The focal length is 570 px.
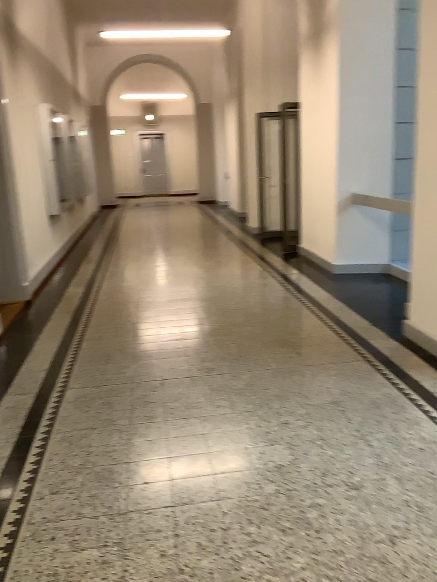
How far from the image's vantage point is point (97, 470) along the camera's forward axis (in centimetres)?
272

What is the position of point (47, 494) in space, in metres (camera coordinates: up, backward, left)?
(-0.90, -2.55, 0.76)

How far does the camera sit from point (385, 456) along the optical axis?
271cm

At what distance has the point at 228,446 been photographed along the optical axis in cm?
288

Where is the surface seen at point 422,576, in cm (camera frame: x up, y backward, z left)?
(-99, -195, -70)

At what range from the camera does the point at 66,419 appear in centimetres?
325

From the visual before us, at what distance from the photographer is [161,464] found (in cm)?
274

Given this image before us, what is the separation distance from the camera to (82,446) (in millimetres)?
2946

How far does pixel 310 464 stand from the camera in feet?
8.76

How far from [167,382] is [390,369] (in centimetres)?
149

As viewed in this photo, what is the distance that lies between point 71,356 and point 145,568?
243cm

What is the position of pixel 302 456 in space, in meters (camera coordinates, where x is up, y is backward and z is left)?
(-0.80, -2.74, -0.41)

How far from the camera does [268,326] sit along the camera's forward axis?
4.80 m

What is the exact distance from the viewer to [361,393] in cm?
343

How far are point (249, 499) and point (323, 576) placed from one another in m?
0.53

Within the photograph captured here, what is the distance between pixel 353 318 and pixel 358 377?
1309 mm

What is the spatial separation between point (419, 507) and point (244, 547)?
2.49ft
